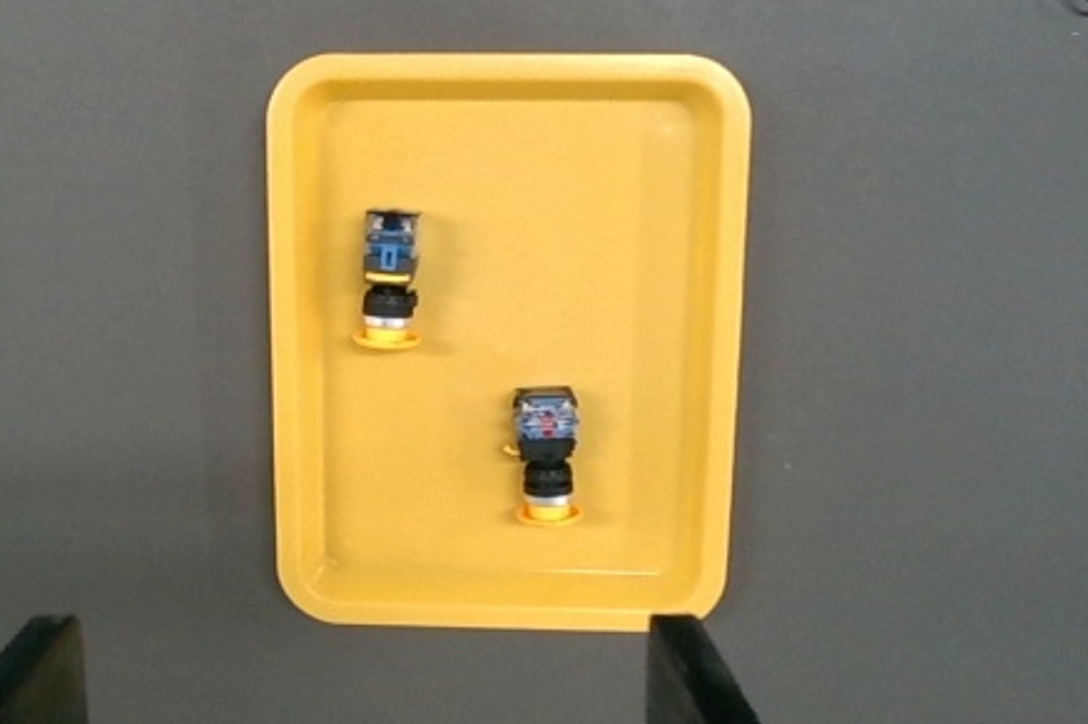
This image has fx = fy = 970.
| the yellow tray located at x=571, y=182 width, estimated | 10.4 in. |
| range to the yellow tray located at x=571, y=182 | 22.0 in. |
